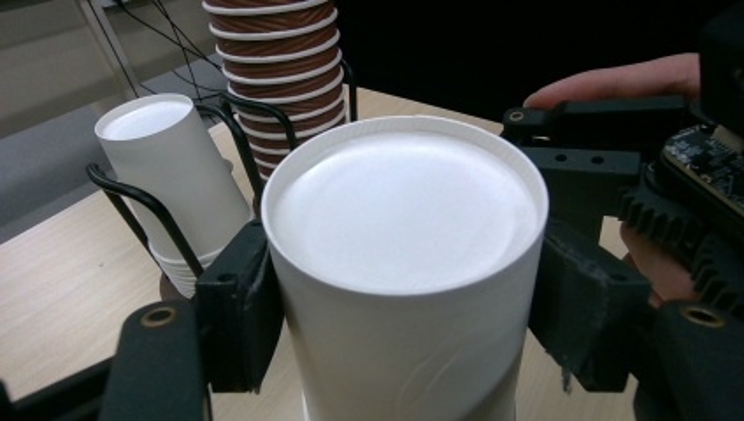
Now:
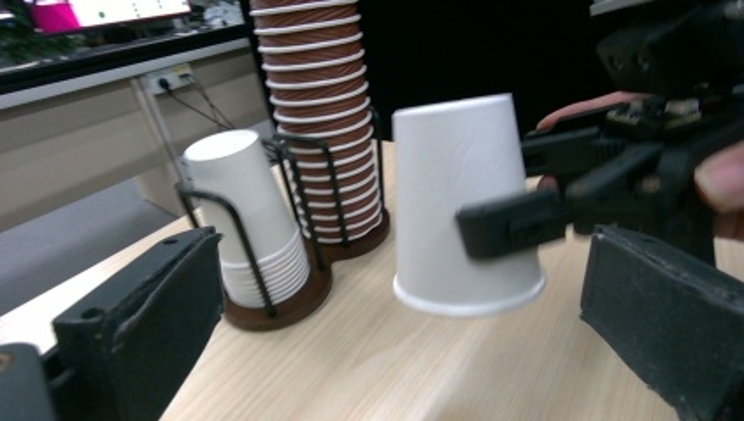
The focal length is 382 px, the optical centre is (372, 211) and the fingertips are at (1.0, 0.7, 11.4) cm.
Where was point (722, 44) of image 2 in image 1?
out of view
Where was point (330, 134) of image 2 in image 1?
[291, 99]
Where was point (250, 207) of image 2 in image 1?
[185, 197]
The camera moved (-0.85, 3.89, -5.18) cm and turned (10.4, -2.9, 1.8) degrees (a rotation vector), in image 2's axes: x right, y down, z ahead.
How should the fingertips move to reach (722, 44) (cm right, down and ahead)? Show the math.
In image 1: out of view, so can't triangulate
Depth by eye ≈ 15.2 cm
Right of the camera = (x - centre x) × depth / focal length = (722 - 372) × 15.2 / 382 = 13.9 cm
Down from the camera = (y - centre y) × depth / focal length = (44 - 211) × 15.2 / 382 = -6.6 cm
From the fingertips = (right, down, depth) - fingertips = (13.9, -6.6, 15.2) - (1.0, 0.7, 11.4) = (12.9, -7.3, 3.8) cm
Between the fingers? no
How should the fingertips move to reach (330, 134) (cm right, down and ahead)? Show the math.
In image 1: (291, 99)
Lens distortion: small
Without the rotation = (291, 99) rotated by (-10.4, 2.9, -1.8) degrees = (311, 174)
Shift in y = 174 - 134 = 40 px
Pixels from centre = 174 - 211 = -37 px
Depth = (focal length × move down - pixels from centre × move ahead) / shift = (382 × 3.89 - (-37) × (-5.18)) / 40 = (1485.98 - 191.66) / 40 = 1294.32 / 40 = 32.4 cm
Right of the camera = (x - centre x) × depth / focal length = (330 - 372) × 32.4 / 382 = -3.6 cm
Down from the camera = (y - centre y) × depth / focal length = (134 - 211) × 32.4 / 382 = -6.5 cm
From the fingertips = (right, down, depth) - fingertips = (-3.6, -6.5, 32.4) - (1.0, 0.7, 11.4) = (-4.6, -7.2, 21.0) cm
Between the fingers? no
